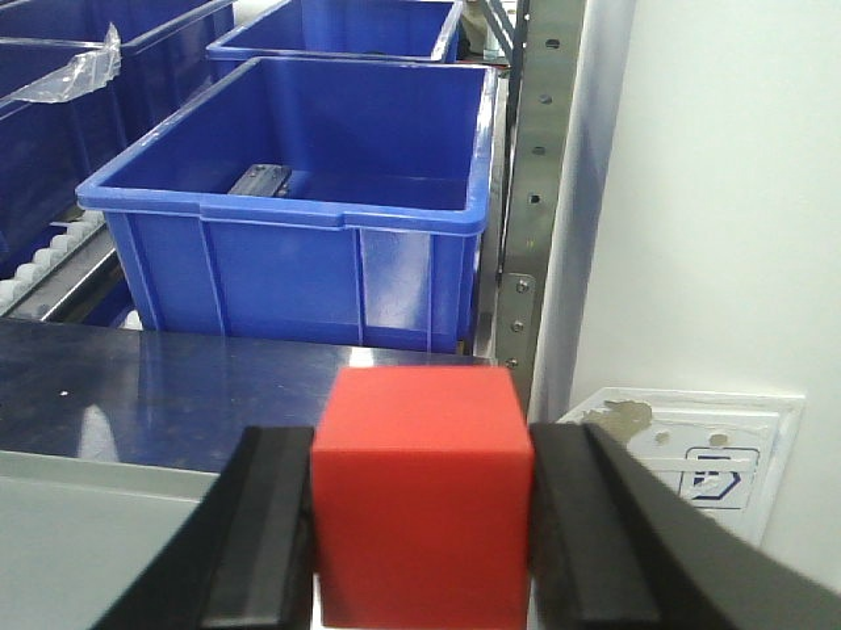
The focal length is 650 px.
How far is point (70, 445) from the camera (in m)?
0.47
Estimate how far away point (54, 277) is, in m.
0.72
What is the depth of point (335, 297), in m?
0.59
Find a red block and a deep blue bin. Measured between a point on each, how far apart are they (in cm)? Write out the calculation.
Red block: at (422, 449), depth ≈ 8.9 cm
Deep blue bin: at (363, 256), depth ≈ 56.5 cm
Gap across the image ≈ 7.2 cm
Depth gap = 56.5 - 8.9 = 47.6 cm
Straight-line distance = sqrt(gap across the image^2 + depth gap^2) = sqrt(7.2^2 + 47.6^2) = 48.1 cm
